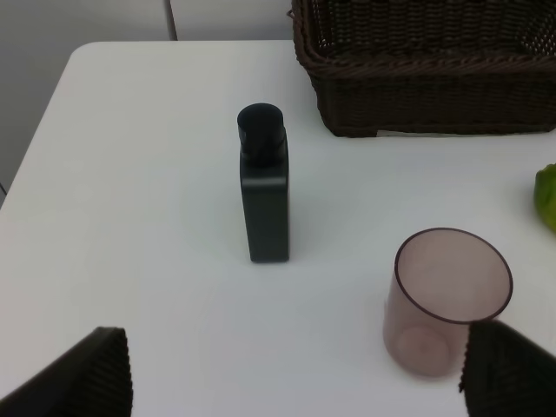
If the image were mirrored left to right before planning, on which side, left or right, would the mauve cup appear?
left

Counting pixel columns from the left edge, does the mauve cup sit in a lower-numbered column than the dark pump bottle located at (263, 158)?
no

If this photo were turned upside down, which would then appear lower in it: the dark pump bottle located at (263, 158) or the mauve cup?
the dark pump bottle

